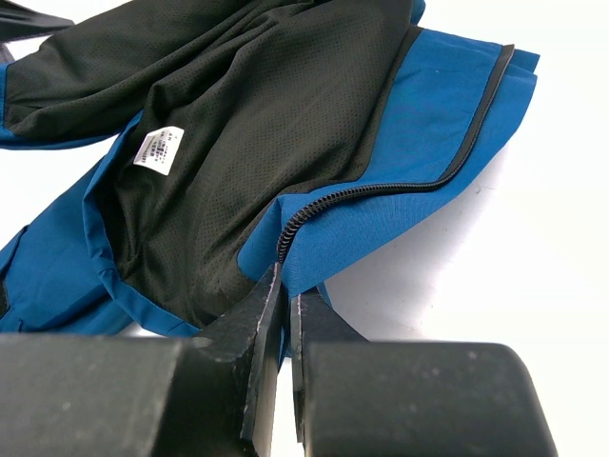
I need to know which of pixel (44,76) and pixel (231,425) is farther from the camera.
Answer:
pixel (44,76)
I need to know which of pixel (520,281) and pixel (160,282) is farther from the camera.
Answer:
pixel (160,282)
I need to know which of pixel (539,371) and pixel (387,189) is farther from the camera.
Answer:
pixel (539,371)
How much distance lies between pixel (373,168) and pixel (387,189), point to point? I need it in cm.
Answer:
6.1 centimeters
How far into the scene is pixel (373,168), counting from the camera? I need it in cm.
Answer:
21.5 centimeters
